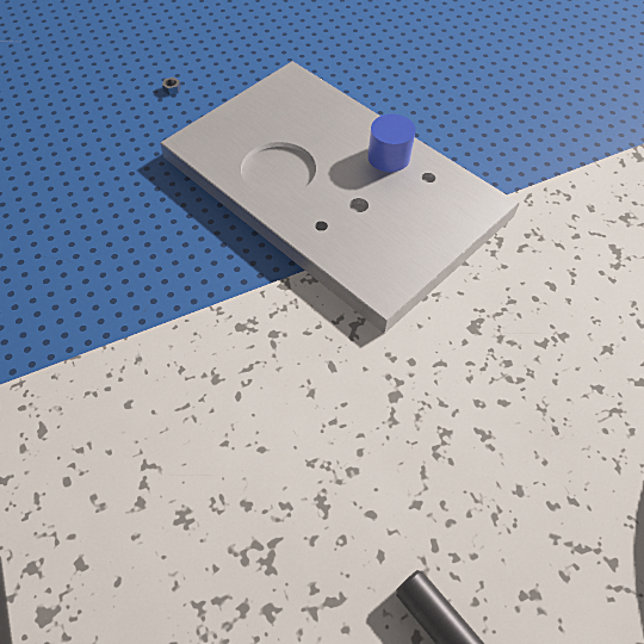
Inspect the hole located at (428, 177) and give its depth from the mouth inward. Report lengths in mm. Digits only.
3

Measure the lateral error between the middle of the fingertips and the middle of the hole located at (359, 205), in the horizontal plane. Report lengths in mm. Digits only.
209

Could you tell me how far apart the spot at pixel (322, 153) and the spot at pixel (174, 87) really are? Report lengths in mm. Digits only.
111

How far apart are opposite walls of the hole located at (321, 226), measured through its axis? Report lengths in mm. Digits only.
6

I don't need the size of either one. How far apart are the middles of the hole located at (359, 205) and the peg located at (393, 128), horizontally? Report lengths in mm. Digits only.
39

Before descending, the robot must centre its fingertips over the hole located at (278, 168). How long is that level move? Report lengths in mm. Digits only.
235

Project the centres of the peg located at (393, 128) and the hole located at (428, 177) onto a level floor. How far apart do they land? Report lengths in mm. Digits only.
25

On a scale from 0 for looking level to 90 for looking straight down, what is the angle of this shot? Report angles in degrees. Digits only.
57

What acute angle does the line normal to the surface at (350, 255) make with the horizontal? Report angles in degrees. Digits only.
90

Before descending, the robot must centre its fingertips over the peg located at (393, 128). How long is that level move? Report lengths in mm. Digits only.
245

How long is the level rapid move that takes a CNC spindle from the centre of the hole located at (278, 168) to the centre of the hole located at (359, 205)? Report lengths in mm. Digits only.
49

